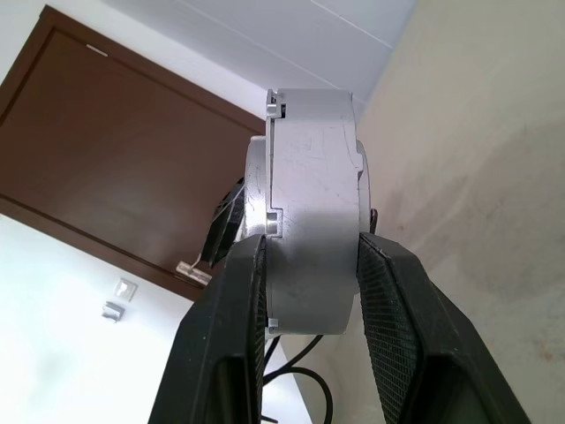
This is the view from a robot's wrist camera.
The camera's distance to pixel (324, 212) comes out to 9.7 cm.
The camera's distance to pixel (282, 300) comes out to 10.5 cm.
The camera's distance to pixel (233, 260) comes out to 7.8 cm.
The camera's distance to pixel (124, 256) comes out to 129.8 cm.
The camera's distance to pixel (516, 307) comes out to 17.0 cm.
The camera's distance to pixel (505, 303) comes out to 17.6 cm.
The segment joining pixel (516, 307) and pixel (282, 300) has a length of 13.5 cm.
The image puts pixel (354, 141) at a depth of 10.5 cm.
